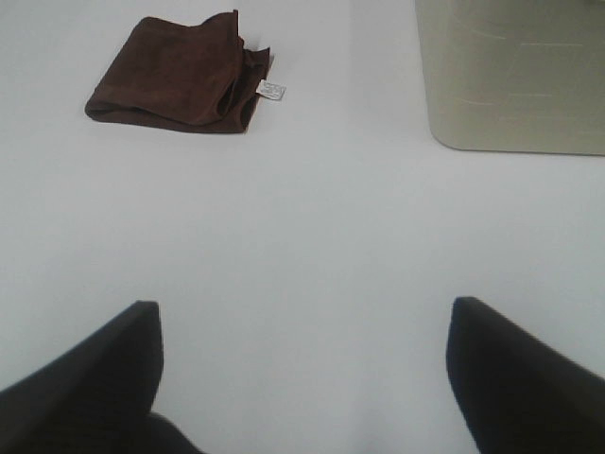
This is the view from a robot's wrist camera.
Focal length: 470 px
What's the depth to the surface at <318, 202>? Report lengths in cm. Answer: About 43.9 centimetres from the camera.
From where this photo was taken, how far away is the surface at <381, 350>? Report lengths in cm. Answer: The surface at <381, 350> sits about 35.3 centimetres away.
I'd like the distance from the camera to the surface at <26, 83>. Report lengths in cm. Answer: Close to 55.3 centimetres.
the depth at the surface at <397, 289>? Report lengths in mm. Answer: The depth is 384 millimetres.
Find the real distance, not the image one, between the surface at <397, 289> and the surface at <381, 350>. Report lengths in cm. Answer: ~5.3 centimetres
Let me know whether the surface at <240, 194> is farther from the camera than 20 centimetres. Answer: Yes
